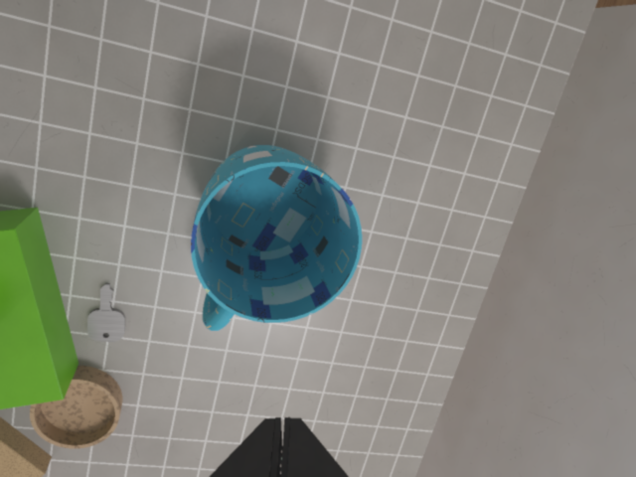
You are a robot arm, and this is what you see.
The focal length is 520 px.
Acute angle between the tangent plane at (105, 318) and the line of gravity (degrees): 90
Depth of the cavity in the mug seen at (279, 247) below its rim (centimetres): 8.0
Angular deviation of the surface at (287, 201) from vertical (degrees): 90
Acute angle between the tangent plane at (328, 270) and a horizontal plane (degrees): 87
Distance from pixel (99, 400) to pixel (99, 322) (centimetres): 6.0
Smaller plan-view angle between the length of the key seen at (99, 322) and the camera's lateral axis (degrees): 81
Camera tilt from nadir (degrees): 23
